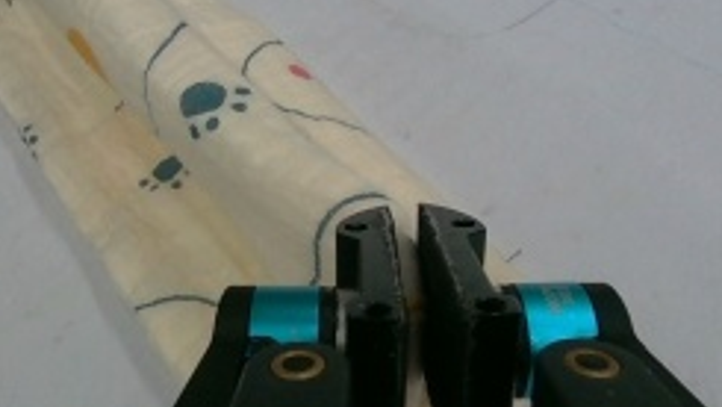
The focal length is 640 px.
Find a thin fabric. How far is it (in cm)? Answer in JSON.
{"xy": [201, 151], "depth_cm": 14.9}
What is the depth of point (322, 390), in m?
0.065
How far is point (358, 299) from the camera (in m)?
0.081
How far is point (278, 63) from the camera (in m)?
0.182
